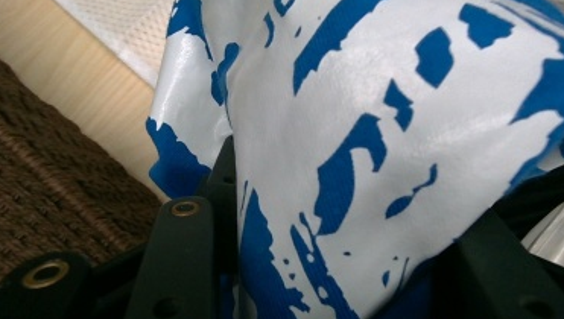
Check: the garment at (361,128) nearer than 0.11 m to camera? yep
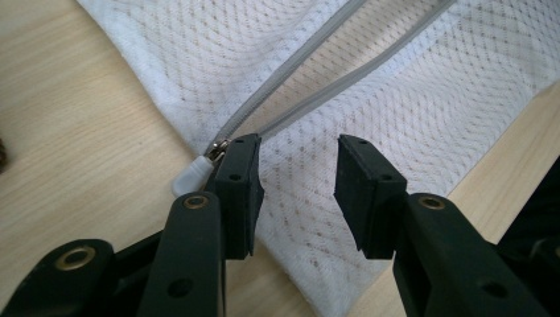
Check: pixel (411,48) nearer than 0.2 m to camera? yep
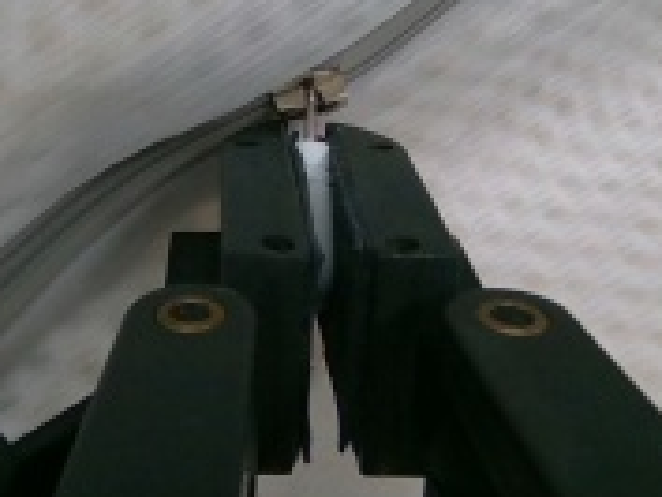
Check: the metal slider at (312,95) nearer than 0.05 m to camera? nope
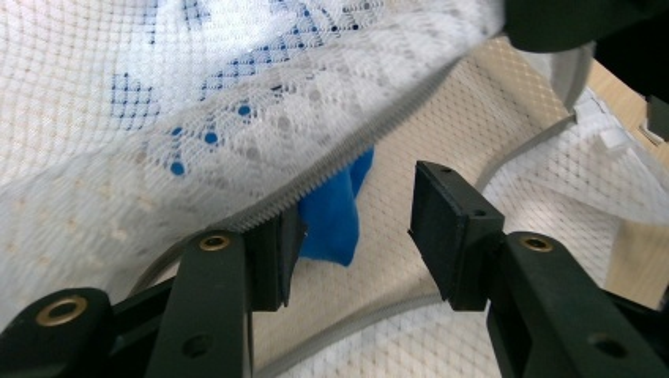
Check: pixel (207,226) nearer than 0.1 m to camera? yep
